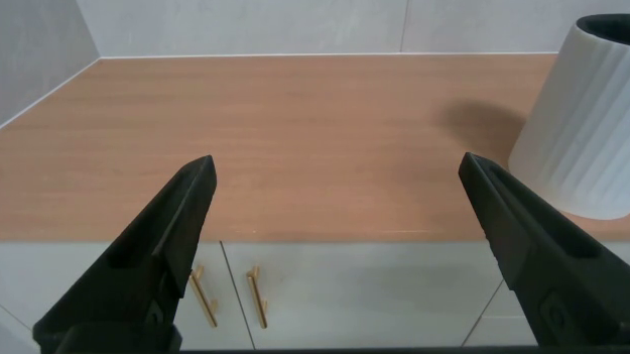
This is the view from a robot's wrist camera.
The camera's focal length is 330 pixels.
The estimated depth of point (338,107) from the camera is 633mm.
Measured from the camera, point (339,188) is 453mm away.
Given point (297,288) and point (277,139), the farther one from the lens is point (277,139).
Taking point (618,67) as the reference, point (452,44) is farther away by 520mm.
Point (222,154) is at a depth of 513mm.
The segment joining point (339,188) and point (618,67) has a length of 319mm.
